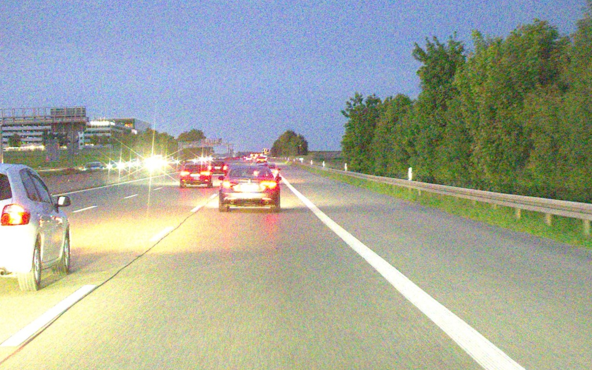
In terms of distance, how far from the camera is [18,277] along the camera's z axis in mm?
16334

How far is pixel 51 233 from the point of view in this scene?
18.1m

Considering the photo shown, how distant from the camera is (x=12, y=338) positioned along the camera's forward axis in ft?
44.1

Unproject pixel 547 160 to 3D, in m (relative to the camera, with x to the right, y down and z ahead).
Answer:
(8.09, -0.78, 50.19)

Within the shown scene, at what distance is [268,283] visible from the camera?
1984 centimetres

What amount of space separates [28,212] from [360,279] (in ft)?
16.3

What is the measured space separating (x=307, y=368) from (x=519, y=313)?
478 centimetres

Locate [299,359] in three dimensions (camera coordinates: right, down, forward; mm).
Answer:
(26, 1360, 12189)

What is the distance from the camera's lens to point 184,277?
67.7ft

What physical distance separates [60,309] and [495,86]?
144 ft

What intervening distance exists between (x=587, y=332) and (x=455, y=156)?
56.4 m

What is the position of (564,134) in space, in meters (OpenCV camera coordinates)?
(8.41, -1.56, 48.80)

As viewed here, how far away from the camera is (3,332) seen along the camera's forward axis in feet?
45.9

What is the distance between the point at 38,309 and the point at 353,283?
4.96 m

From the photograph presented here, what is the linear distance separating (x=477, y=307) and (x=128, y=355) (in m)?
5.25

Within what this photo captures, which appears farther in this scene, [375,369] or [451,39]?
[451,39]

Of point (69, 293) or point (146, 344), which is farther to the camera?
point (69, 293)

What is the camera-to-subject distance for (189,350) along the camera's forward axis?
1275cm

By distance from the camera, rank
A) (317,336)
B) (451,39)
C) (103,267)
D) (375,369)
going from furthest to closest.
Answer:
(451,39) > (103,267) > (317,336) > (375,369)

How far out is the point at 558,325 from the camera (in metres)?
14.7

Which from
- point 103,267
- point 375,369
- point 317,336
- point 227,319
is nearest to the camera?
point 375,369

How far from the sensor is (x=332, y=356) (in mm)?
12445
